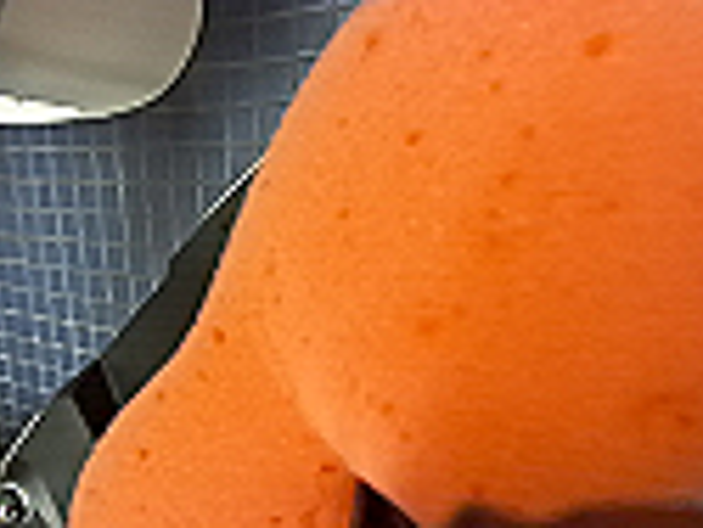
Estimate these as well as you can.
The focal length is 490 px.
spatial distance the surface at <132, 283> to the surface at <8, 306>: 363 mm.
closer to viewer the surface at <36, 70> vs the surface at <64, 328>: The surface at <36, 70>.
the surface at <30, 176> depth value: 850 mm.
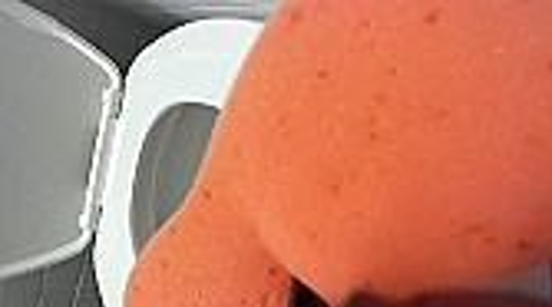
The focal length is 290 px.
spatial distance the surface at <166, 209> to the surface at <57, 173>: 157 mm.
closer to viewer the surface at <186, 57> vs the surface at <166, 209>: The surface at <186, 57>.
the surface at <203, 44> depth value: 300 mm.
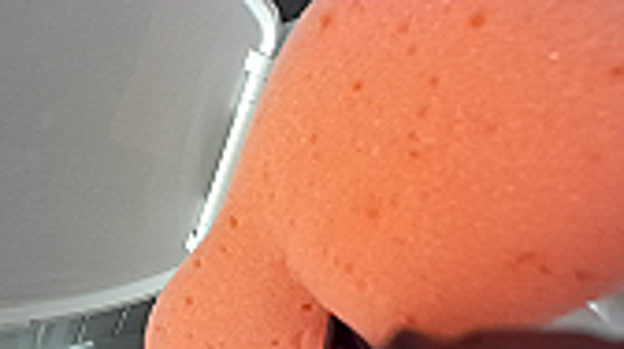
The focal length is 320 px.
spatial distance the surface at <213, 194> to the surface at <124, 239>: 92 mm.
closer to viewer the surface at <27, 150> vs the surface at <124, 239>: The surface at <27, 150>.
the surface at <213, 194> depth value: 316 mm.
